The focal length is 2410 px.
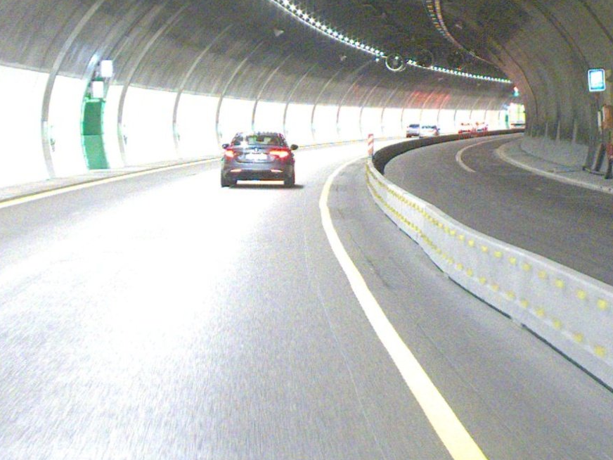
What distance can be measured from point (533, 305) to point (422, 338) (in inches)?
80.5

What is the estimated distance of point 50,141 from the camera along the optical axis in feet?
217

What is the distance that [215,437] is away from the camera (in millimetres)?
11847

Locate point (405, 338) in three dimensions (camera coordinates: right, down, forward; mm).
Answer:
(721, 788, 17634)

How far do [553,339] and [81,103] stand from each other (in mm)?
55605

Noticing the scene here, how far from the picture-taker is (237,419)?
12.8 metres

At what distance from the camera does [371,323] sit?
19.1 meters

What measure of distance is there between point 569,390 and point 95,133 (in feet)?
206

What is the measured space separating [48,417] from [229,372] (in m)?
2.62

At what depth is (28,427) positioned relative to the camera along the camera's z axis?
40.1 feet

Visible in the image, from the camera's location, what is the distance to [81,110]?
238 ft

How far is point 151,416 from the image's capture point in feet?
41.9

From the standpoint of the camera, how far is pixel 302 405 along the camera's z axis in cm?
1326

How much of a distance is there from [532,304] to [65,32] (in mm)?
45819

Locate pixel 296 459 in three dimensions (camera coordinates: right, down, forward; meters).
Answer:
(-0.05, 1.04, 11.07)

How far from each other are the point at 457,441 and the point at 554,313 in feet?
20.1

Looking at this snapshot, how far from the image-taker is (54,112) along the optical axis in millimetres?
66610

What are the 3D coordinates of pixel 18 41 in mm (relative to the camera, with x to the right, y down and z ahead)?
(-6804, -4413, 56673)
